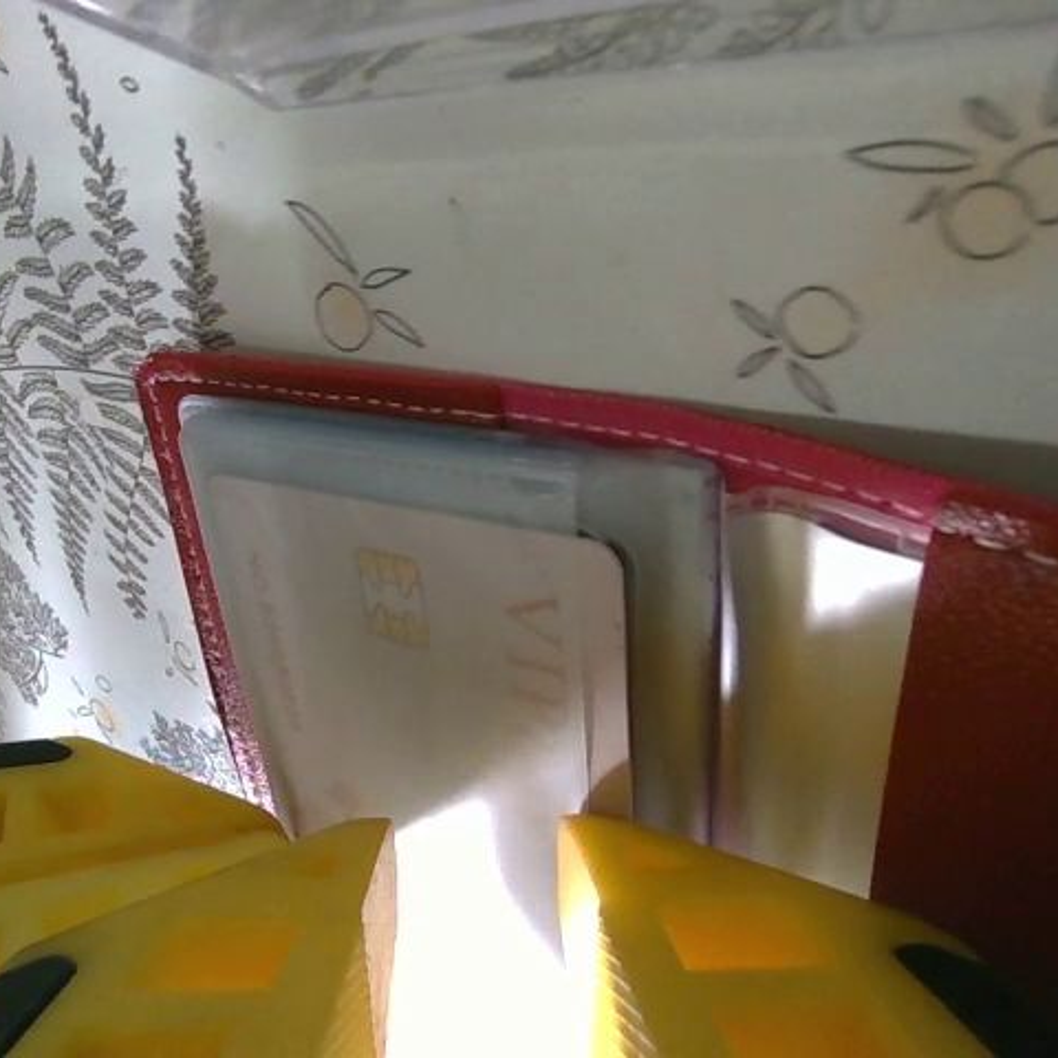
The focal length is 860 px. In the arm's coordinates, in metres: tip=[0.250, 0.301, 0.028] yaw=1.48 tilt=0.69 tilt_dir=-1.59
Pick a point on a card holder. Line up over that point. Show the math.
Card holder: at (946, 732)
Going straight down, the gripper lands at: (515, 823)
Gap right in the picture: about 0.037 m
Gap up in the picture: about 0.030 m
Picture right, in the arm's axes = (cos(yaw), sin(yaw)) = (cos(1.48), sin(1.48)) = (0.091, 0.996)
Picture up, in the arm's axes = (-sin(yaw), cos(yaw)) = (-0.996, 0.091)
Move = gap right * picture right + gap up * picture up = 0.037 * (0.091, 0.996) + 0.030 * (-0.996, 0.091) = (-0.027, 0.040) m
Target = tip + move = (0.250, 0.301) + (-0.027, 0.040) = (0.223, 0.341) m
Distance to move = sqrt((-0.027)^2 + 0.040^2) = 0.048 m
Lined up already (within 0.02 m)? 0.048 >= 0.02, so no
